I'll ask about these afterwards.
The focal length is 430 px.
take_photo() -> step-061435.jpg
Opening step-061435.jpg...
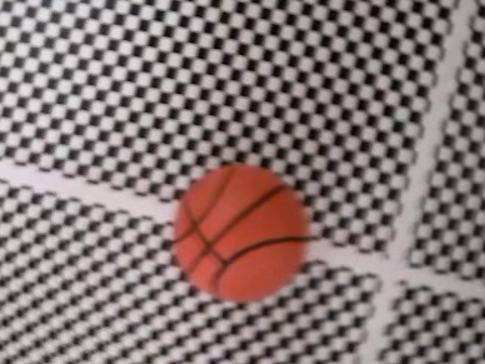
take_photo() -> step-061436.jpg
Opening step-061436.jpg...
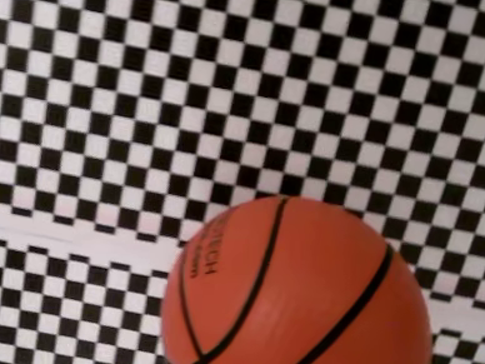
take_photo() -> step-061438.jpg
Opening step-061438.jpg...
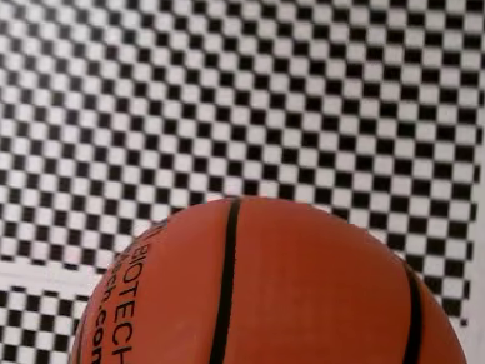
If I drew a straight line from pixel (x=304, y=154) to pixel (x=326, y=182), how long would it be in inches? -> 0.5 inches
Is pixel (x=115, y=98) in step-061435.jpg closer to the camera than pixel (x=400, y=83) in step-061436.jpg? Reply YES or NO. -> NO
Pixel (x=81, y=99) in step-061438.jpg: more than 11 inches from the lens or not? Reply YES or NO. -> NO
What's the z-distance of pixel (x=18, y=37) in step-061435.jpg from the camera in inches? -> 8.3 inches
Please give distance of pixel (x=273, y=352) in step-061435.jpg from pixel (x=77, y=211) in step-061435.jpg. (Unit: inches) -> 5.3 inches
